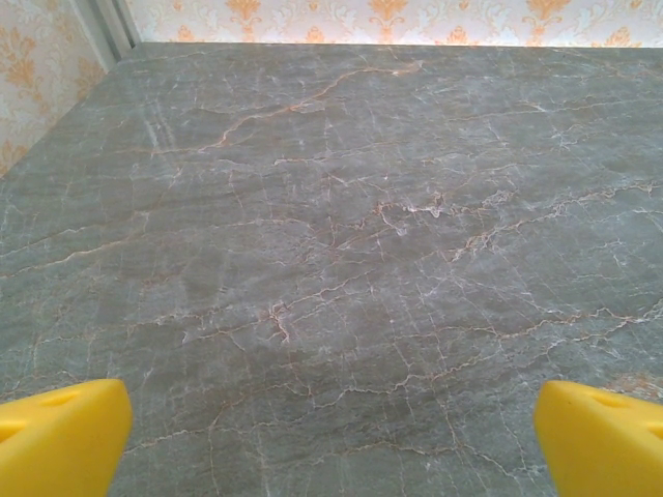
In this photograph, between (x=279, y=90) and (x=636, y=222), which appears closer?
(x=636, y=222)

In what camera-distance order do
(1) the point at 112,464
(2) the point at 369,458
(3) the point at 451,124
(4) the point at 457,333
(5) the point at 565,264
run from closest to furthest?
(1) the point at 112,464, (2) the point at 369,458, (4) the point at 457,333, (5) the point at 565,264, (3) the point at 451,124

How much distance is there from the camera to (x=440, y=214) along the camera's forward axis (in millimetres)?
234

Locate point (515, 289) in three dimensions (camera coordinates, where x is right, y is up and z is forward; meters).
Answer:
(0.092, -0.020, 0.198)

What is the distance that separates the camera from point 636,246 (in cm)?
21.0

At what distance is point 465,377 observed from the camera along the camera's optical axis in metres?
0.172

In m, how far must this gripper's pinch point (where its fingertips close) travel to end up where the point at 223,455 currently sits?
0.090

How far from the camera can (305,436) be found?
0.530 feet

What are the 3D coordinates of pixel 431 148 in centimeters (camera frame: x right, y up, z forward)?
(7.1, 6.8, 27.4)

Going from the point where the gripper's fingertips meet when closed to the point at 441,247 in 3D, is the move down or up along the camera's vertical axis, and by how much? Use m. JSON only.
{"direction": "up", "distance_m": 0.036}

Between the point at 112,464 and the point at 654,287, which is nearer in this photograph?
the point at 112,464

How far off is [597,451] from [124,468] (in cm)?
16.1

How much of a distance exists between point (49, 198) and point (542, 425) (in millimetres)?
300

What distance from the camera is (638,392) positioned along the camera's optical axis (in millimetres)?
163

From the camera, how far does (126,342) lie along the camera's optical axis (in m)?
0.194

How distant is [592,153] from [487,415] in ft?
0.635

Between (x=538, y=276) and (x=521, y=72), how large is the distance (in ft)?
0.688

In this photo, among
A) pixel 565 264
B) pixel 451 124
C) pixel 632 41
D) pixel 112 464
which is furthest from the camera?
pixel 632 41

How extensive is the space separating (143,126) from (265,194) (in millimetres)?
134

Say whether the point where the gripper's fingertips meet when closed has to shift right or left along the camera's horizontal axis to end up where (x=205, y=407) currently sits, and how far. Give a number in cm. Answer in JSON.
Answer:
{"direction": "left", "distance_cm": 5.2}

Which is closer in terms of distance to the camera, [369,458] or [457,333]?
[369,458]

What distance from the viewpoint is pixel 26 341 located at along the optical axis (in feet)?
0.649

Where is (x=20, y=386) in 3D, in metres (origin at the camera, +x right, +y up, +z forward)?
(-0.139, -0.062, 0.183)

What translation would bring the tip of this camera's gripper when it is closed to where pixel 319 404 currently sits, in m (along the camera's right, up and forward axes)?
(-0.004, -0.030, 0.075)

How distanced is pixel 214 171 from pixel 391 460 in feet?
0.670

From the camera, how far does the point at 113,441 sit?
8.8 cm

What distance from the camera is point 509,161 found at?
10.26 inches
